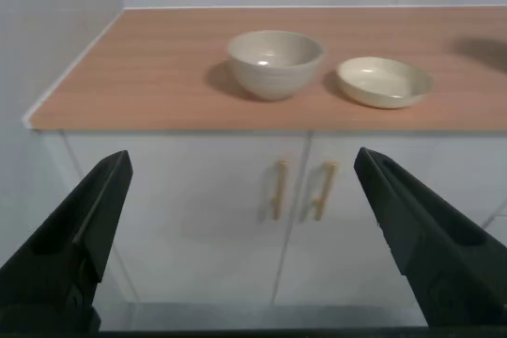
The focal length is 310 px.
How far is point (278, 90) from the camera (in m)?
0.423
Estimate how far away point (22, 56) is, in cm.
42.7
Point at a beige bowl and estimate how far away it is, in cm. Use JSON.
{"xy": [276, 56], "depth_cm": 50.5}
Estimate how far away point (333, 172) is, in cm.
50.0
